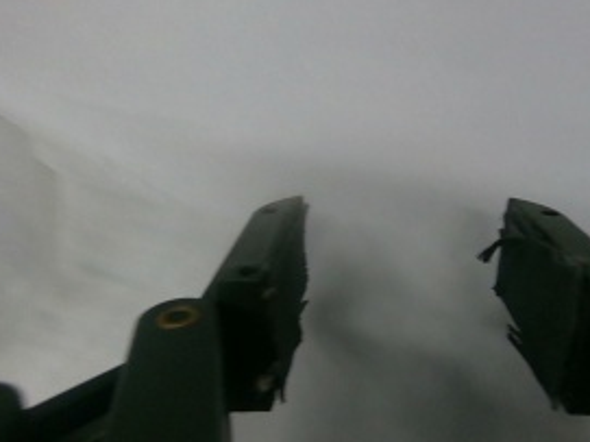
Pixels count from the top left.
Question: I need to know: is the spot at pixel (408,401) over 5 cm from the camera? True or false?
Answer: true

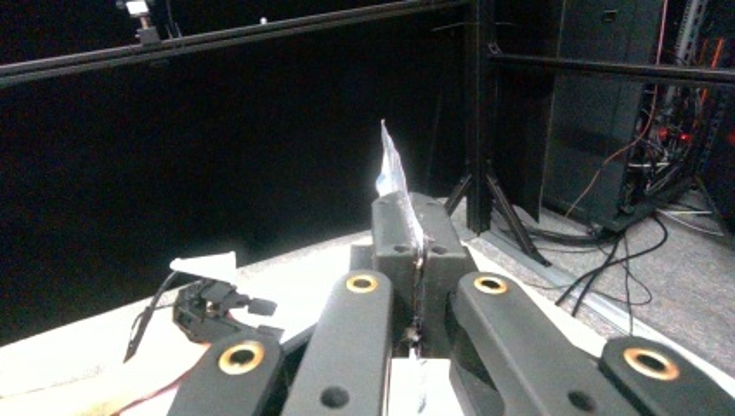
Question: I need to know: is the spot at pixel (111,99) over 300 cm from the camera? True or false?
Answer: false

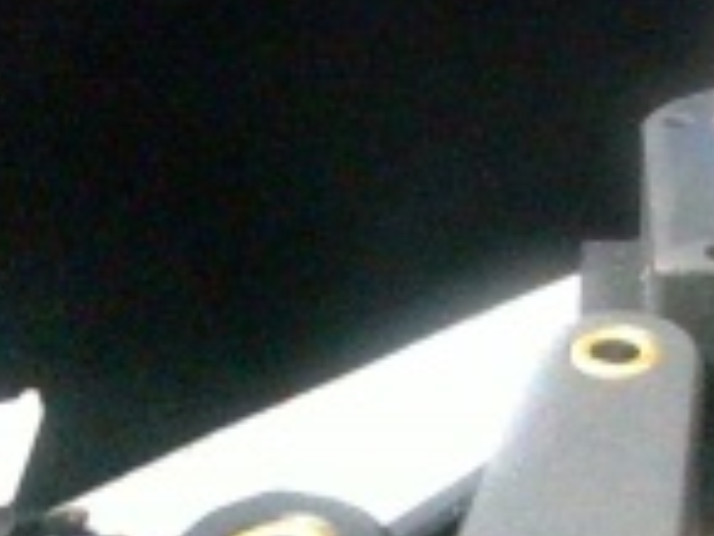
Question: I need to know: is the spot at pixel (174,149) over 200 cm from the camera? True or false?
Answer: false

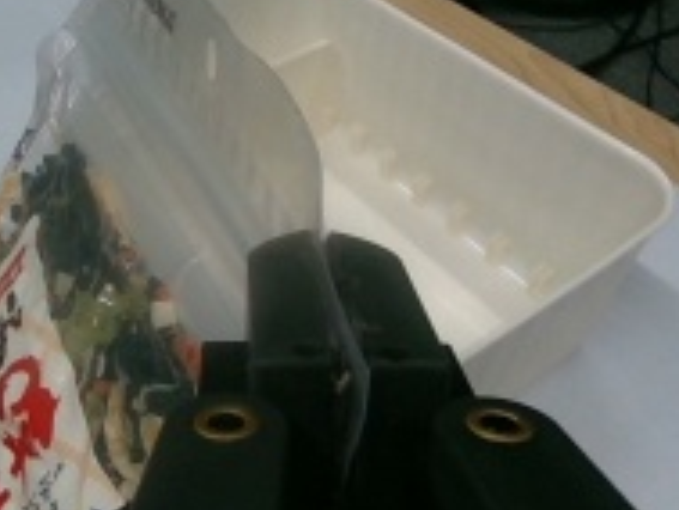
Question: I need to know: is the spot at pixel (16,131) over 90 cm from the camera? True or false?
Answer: false

